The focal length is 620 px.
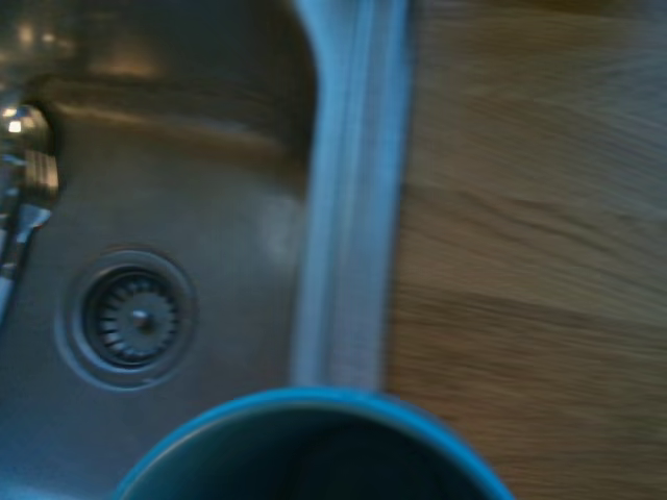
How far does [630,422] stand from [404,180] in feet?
0.573

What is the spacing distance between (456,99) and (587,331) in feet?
0.493

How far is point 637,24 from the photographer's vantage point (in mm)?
366

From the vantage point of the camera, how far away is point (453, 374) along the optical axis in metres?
0.337

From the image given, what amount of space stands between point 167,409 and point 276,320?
0.281 ft

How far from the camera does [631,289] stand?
1.101 ft

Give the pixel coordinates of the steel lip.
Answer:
(349, 198)

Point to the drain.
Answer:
[133, 316]

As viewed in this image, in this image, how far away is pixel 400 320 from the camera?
346mm

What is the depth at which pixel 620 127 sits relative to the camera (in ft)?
1.160

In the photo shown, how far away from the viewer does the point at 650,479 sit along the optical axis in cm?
31.6

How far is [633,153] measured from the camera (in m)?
0.350

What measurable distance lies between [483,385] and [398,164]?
13.4cm

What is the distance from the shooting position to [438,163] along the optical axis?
362 millimetres

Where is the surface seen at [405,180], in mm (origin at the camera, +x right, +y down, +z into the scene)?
(37, -42, 363)

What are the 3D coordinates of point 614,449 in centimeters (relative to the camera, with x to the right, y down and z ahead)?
(13.8, 10.0, 32.0)
